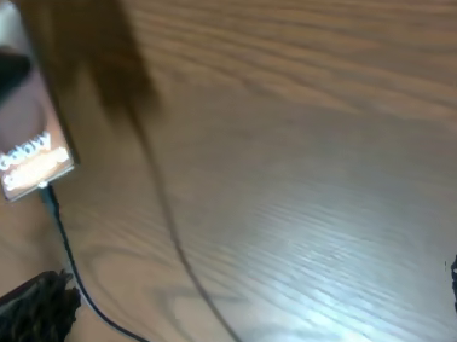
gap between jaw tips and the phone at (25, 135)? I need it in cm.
It's 30.1 cm.
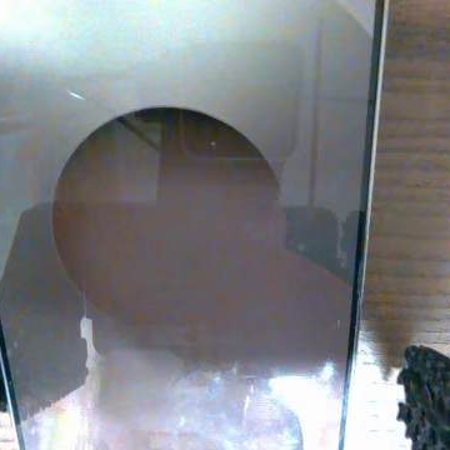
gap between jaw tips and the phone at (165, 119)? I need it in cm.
It's 5.8 cm.
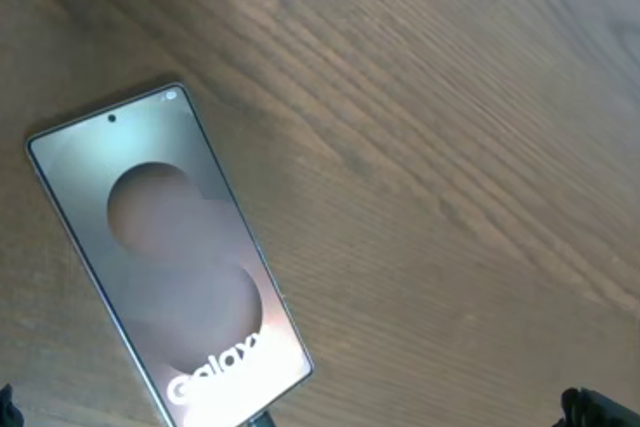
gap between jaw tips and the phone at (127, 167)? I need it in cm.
It's 18.5 cm.
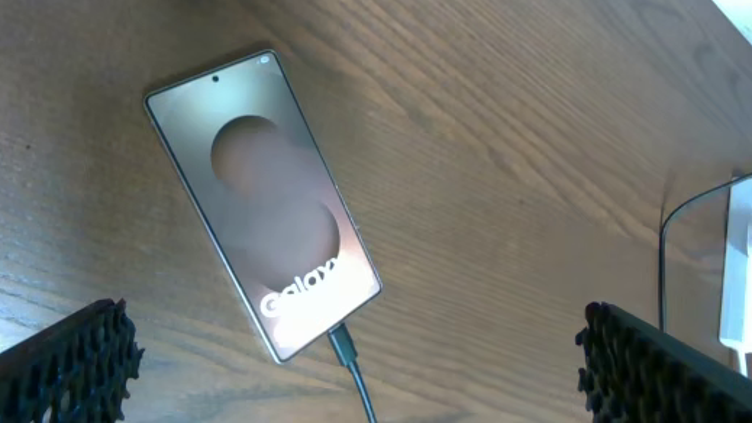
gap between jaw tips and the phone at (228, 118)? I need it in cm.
It's 18.5 cm.
